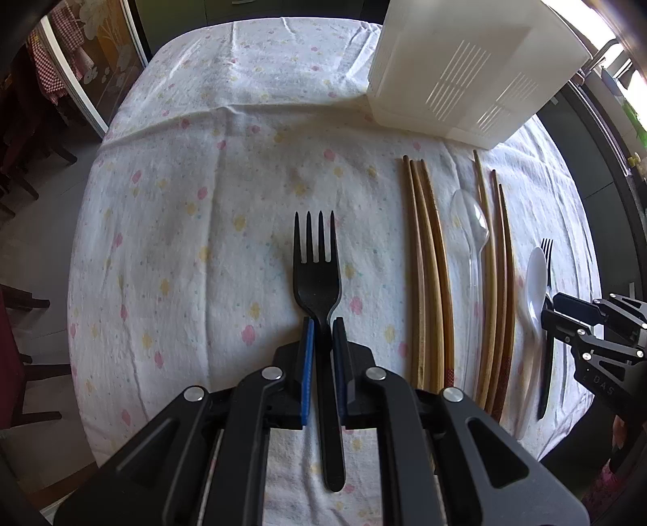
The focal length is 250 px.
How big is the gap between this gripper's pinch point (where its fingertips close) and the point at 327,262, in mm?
37

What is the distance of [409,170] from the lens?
6.14 inches

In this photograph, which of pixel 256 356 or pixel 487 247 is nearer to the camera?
pixel 256 356

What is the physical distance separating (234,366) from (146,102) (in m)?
0.242

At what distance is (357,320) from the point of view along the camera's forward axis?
0.132 meters

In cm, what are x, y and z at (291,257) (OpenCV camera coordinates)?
(-1.6, -0.4, 13.6)

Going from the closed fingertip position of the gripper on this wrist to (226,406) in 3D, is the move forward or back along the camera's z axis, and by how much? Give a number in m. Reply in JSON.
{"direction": "back", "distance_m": 0.064}

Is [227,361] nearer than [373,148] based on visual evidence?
Yes

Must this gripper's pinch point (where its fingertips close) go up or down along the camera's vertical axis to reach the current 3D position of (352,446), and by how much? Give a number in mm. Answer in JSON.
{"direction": "down", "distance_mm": 69}

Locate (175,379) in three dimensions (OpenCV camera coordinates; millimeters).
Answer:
(-81, 64, 111)

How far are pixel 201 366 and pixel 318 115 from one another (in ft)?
0.602

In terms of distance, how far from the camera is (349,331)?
0.130 meters

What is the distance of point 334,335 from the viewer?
0.103m

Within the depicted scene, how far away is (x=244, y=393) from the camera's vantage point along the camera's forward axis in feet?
0.216

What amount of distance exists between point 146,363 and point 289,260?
0.350 feet

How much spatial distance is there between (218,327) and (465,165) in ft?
0.700

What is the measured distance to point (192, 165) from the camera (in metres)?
0.142

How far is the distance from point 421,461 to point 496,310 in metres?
0.144

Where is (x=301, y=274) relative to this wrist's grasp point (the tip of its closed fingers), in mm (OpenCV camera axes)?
(-10, -30, 1)

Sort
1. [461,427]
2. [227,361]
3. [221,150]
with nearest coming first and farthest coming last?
[461,427] < [227,361] < [221,150]

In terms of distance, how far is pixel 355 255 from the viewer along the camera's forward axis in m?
0.140

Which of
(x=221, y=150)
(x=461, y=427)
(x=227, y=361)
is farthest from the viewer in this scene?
(x=221, y=150)

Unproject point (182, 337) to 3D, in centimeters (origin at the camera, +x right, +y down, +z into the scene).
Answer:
(-7.6, 4.0, 11.8)

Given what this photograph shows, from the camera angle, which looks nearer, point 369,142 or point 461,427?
point 461,427

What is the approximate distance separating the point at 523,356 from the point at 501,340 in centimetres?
4.0

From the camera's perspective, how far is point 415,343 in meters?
0.132

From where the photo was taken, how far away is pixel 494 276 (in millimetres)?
145
